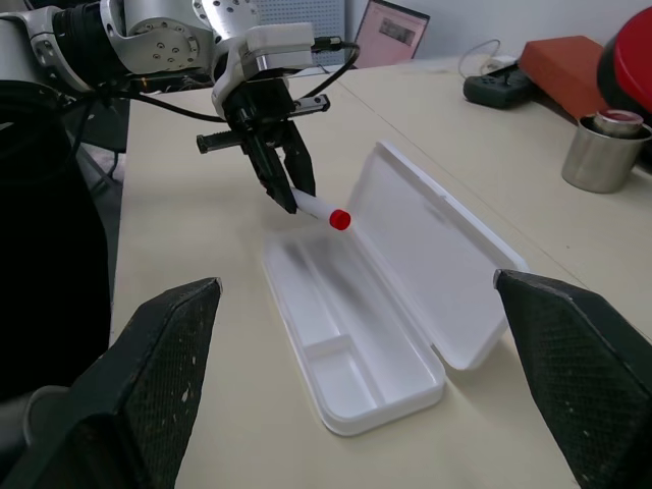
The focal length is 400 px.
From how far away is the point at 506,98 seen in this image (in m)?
0.687

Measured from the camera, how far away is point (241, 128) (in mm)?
333

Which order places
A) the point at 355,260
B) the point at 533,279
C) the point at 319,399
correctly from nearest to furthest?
1. the point at 533,279
2. the point at 319,399
3. the point at 355,260

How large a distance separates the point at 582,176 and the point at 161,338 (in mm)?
578

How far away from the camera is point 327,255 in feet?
1.308

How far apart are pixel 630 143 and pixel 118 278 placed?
575mm

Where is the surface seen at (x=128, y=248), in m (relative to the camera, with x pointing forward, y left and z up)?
(0.409, 0.196, -0.004)

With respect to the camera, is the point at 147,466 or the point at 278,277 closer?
the point at 147,466

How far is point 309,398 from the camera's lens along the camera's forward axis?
28.6 cm

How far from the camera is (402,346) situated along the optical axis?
1.034 ft

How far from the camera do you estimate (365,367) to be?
0.986ft

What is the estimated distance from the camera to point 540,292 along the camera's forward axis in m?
0.082

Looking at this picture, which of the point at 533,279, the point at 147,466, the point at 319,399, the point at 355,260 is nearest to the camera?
the point at 147,466

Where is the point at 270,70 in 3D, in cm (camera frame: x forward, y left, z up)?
(27.4, 3.5, 11.8)

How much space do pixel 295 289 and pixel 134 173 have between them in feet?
1.034

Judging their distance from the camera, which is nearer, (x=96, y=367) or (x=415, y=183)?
(x=96, y=367)

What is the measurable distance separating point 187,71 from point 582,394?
13.77 inches

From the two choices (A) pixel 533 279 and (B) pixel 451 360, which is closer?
(A) pixel 533 279

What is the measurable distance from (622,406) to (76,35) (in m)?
0.386

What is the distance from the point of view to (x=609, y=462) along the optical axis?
63 mm

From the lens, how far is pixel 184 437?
0.252 feet

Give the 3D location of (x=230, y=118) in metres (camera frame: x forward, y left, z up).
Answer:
(0.331, 0.075, 0.103)

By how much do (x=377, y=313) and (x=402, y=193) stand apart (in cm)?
10.7
